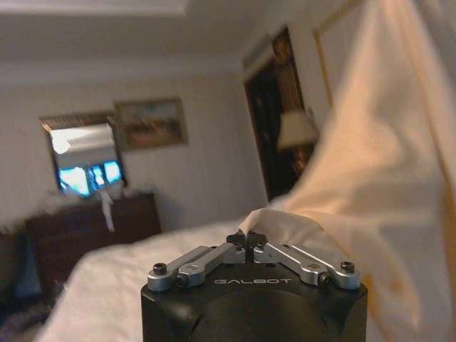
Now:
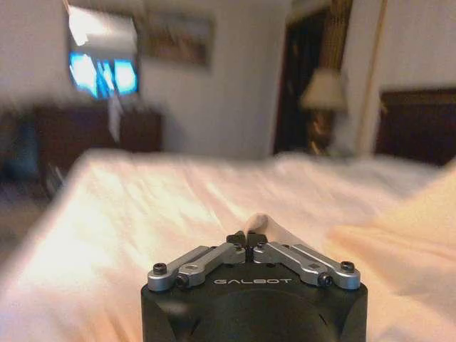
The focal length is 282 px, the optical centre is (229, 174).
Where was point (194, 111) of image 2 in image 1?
[182, 183]
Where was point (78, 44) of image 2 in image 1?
[61, 154]
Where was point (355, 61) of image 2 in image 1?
[313, 95]
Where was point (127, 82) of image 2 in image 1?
[113, 175]
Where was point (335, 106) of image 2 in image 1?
[310, 138]
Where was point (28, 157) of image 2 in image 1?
[29, 275]
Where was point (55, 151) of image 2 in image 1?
[55, 261]
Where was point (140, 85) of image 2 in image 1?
[125, 174]
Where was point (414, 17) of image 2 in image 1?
[347, 46]
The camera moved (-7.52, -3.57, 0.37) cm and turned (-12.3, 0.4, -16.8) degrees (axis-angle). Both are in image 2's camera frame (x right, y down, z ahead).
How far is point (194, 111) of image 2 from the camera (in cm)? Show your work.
Match in image 1: (182, 183)
Lens distortion: small
Corrected for the turn = (182, 183) rotated by (12.3, -0.4, 16.8) degrees = (187, 108)
Parallax in x = 187 - 194 = -7 px, too small to triangulate
Estimated depth: about 351.1 cm
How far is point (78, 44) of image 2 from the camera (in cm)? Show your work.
Match in image 1: (61, 154)
Lens distortion: small
Corrected for the turn = (61, 154) rotated by (12.3, -0.4, 16.8) degrees = (71, 40)
Parallax in x = 71 - 78 = -7 px, too small to triangulate
Estimated depth: about 288.2 cm
